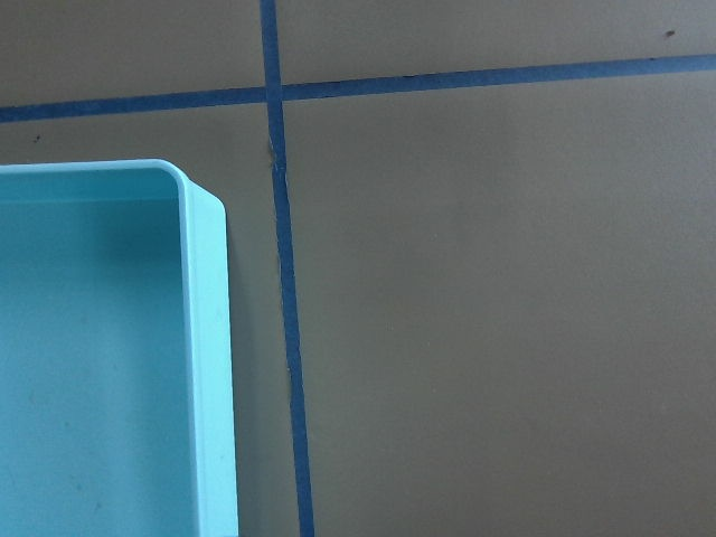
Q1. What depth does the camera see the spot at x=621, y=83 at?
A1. 0.341 m

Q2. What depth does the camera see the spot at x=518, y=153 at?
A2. 0.344 m

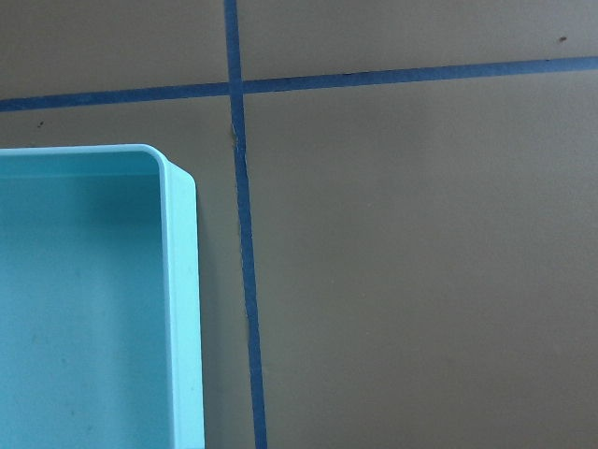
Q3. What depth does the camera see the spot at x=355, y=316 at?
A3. 0.357 m

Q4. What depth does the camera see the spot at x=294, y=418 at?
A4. 0.361 m

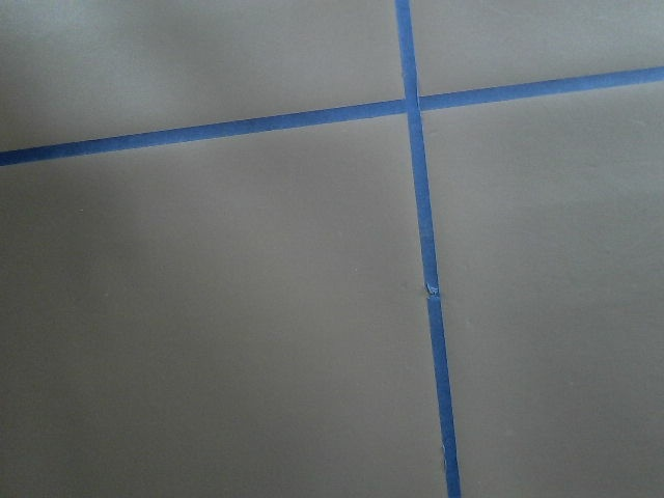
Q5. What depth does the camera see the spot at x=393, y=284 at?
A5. 0.349 m

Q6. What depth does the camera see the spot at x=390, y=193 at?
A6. 0.345 m

